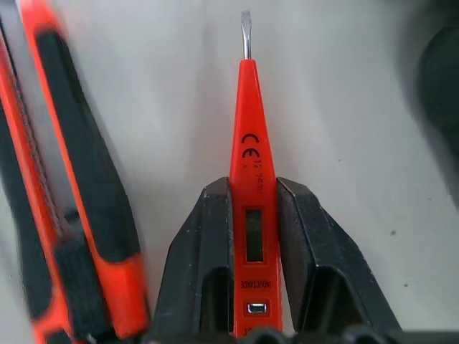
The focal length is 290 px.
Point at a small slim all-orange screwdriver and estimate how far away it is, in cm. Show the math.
Location: (248, 164)
Endpoints: (231, 190), (276, 189)
Apparent size = √((276 - 231)² + (190 - 189)²) = 45 px
Physical size ≈ 1.4 cm
Distance from the camera = focal length × physical size / apparent size = 290 × 1.4 / 45 = 9.0 cm
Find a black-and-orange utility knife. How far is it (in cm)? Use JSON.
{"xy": [68, 179], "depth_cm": 9.4}
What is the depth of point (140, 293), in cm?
8.9
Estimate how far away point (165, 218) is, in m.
0.099
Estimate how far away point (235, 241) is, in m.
0.087
